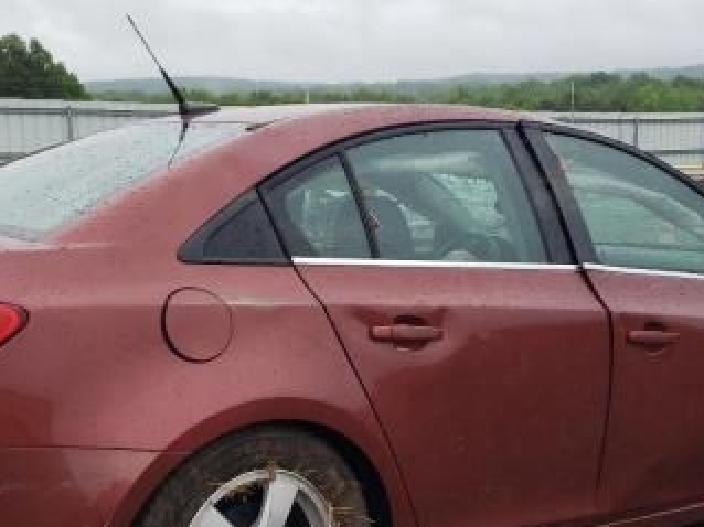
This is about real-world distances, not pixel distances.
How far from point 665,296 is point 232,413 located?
5.24 feet

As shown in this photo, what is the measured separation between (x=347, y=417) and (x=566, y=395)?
78 centimetres

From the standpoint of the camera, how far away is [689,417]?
145 inches

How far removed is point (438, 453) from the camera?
3.06 metres

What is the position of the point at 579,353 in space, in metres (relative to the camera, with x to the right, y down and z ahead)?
(0.64, 0.26, 3.34)

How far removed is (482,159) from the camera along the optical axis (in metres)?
3.50

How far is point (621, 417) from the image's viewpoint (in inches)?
137

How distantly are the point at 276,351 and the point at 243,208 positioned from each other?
38 centimetres

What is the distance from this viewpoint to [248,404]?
8.70 ft

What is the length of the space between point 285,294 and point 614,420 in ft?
3.91

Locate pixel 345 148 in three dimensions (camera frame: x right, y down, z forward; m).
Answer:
(-0.02, -0.30, 3.16)

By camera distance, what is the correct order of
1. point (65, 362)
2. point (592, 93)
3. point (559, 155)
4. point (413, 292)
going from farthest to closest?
point (592, 93)
point (559, 155)
point (413, 292)
point (65, 362)

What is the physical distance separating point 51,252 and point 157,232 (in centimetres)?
25

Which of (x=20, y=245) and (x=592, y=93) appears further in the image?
(x=592, y=93)

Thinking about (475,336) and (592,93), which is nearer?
(475,336)

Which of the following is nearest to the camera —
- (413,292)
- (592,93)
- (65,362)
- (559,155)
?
(65,362)

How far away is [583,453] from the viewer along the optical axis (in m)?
3.40

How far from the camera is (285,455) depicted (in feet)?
9.06

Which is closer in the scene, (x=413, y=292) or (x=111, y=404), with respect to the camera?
(x=111, y=404)

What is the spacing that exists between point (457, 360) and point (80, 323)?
104 cm

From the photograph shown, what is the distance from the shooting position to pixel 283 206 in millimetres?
2969

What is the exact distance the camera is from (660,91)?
119 feet

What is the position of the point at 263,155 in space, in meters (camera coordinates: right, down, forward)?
(-0.22, -0.27, 3.01)
